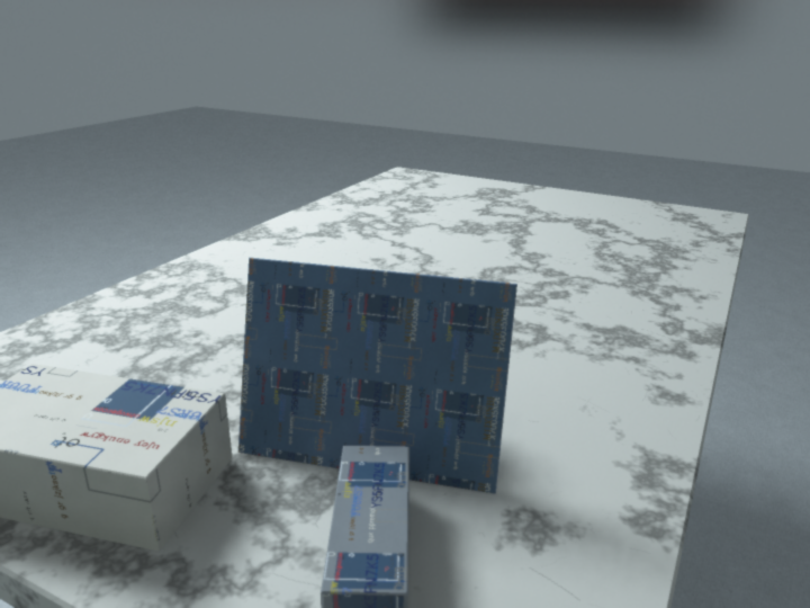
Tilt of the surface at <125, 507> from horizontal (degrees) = 90
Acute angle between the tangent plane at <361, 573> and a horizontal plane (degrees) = 0
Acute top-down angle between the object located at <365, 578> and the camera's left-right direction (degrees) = 89
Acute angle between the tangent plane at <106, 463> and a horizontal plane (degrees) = 1
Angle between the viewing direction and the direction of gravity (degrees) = 66
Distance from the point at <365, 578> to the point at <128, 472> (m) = 0.143
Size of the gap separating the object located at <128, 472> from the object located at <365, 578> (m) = 0.085
